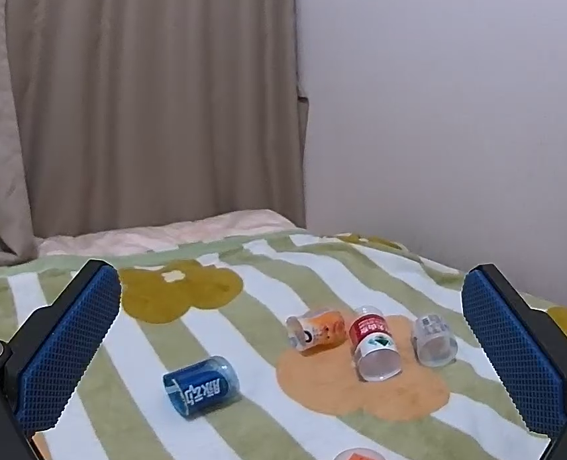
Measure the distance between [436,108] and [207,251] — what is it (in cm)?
65.6

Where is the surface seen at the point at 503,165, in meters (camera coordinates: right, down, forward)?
(0.483, -0.127, 0.799)

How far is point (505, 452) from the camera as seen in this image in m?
0.387

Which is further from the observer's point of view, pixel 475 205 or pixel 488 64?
pixel 475 205

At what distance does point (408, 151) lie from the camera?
99.9 cm

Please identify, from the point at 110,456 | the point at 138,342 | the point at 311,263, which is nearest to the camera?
the point at 110,456

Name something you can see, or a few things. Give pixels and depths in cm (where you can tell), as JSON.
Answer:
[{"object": "red-and-white cup", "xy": [373, 343], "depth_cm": 55.1}, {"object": "clear cup", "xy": [433, 340]}, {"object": "blue cup", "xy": [201, 386], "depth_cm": 49.3}, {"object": "orange-labelled cup", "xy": [316, 331], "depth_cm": 62.1}]

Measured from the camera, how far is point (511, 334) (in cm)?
8.4

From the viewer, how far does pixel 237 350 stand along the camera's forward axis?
63.0 cm

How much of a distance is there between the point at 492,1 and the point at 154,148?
95.7 centimetres

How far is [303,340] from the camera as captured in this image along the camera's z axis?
619 mm

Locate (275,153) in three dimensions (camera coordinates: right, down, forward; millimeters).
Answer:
(-27, -245, 1302)

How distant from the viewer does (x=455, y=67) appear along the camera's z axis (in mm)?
833

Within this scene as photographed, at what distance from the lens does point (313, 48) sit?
1182 millimetres

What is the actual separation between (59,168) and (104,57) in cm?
32.2

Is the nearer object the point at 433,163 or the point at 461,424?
the point at 461,424

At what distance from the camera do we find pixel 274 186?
132.8 centimetres

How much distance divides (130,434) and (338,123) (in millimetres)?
994
